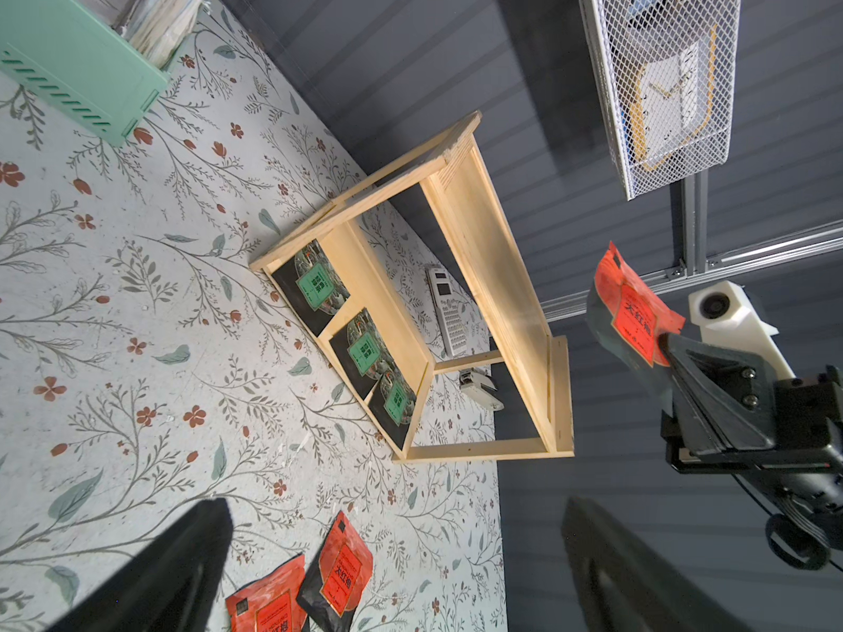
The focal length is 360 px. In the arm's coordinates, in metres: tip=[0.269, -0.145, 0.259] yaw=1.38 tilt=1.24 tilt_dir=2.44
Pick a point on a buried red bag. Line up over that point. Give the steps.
Buried red bag: at (264, 609)
Spot straight below the gripper: (70, 520)
Error right in the image ≈ 0.153 m
Error up in the image ≈ -0.061 m
Image right, in the arm's axes = (cos(yaw), sin(yaw)) = (cos(1.38), sin(1.38)) = (0.190, 0.982)
Image up, in the arm's axes = (-sin(yaw), cos(yaw)) = (-0.982, 0.190)
Move = error right * image right + error up * image up = 0.153 * (0.190, 0.982) + (-0.061) * (-0.982, 0.190) = (0.089, 0.139) m
New position = tip + move = (0.269, -0.145) + (0.089, 0.139) = (0.358, -0.006) m
Distance to move = sqrt(0.089^2 + 0.139^2) = 0.165 m
Lined up before the move (within 0.02 m)? 0.165 >= 0.02, so no
